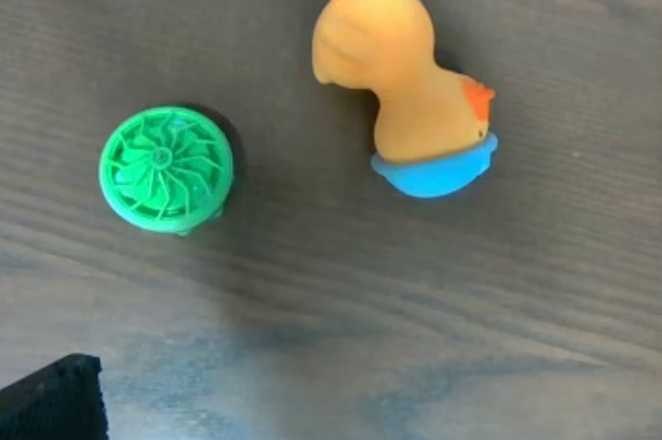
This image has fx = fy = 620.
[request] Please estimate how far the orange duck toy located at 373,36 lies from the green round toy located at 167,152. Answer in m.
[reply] 0.095
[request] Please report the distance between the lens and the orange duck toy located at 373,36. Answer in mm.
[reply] 251
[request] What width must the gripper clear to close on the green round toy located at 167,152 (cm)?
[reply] 5.1
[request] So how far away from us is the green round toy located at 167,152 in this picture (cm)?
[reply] 24.4
